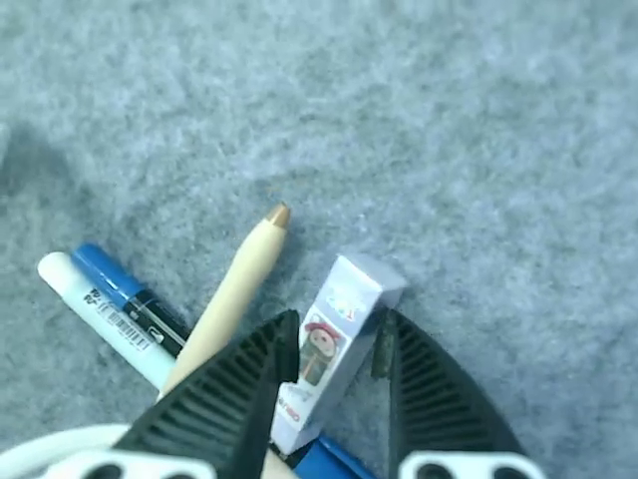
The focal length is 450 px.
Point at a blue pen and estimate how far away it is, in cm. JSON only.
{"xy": [125, 289], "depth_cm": 14.6}
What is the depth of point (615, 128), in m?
0.108
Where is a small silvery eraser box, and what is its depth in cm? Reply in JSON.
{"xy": [340, 330], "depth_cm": 12.4}
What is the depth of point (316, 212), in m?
0.131
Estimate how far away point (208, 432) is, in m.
0.083
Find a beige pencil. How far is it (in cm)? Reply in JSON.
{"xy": [235, 293], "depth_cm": 12.8}
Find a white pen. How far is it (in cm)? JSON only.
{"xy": [90, 300], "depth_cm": 14.8}
